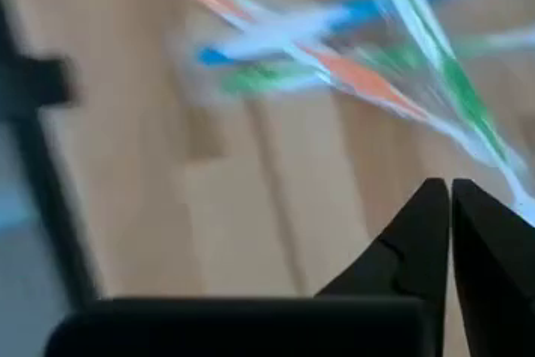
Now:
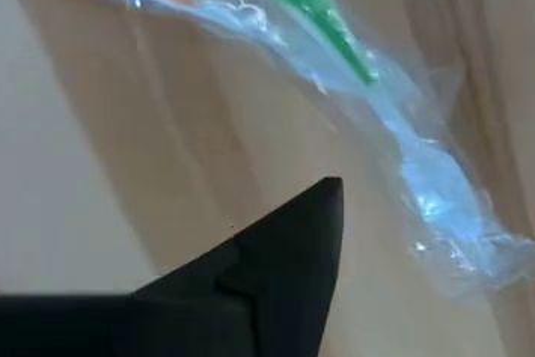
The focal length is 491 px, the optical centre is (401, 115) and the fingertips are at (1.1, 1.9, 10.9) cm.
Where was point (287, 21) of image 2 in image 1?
[468, 128]
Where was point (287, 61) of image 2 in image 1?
[464, 147]
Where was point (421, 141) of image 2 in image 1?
[525, 193]
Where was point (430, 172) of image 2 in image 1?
[529, 210]
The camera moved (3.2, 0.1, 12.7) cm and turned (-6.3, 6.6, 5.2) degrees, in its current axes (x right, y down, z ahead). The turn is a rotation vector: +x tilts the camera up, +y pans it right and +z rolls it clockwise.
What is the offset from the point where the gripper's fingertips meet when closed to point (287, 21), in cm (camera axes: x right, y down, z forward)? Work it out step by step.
Same point in image 1: (468, 128)
Lens distortion: small
Without the rotation = (468, 128) rotated by (6.3, -6.6, -5.2) degrees = (410, 71)
Shift in x = 410 - 287 = 123 px
Pixels from centre = 410 - 401 = 9 px
Depth = (focal length * move right - pixels from centre * move ahead) / shift = (491 * 3.2 - 9 * 12.7) / 123 = (1571.2 - 114.3) / 123 = 1456.9 / 123 = 11.8 cm
Right of the camera = (x - centre x) * depth / focal length = (287 - 401) * 11.8 / 491 = -2.7 cm
Down from the camera = (y - centre y) * depth / focal length = (21 - 115) * 11.8 / 491 = -2.3 cm
From the fingertips = (right, down, depth) - fingertips = (-2.7, -2.3, 11.8) - (1.1, 1.9, 10.9) = (-3.8, -4.2, 0.9) cm
Would the fingertips close on that exact spot? no
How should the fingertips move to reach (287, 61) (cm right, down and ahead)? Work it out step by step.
Same point in image 1: (464, 147)
Lens distortion: small
Without the rotation = (464, 147) rotated by (6.3, -6.6, -5.2) degrees = (407, 90)
Shift in x = 407 - 287 = 120 px
Pixels from centre = 407 - 401 = 6 px
Depth = (focal length * move right - pixels from centre * move ahead) / shift = (491 * 3.2 - 6 * 12.7) / 120 = (1571.2 - 76.2) / 120 = 1495 / 120 = 12.5 cm
Right of the camera = (x - centre x) * depth / focal length = (287 - 401) * 12.5 / 491 = -2.9 cm
Down from the camera = (y - centre y) * depth / focal length = (61 - 115) * 12.5 / 491 = -1.4 cm
From the fingertips = (right, down, depth) - fingertips = (-2.9, -1.4, 12.5) - (1.1, 1.9, 10.9) = (-4.0, -3.3, 1.6) cm
Would the fingertips close on that exact spot? no
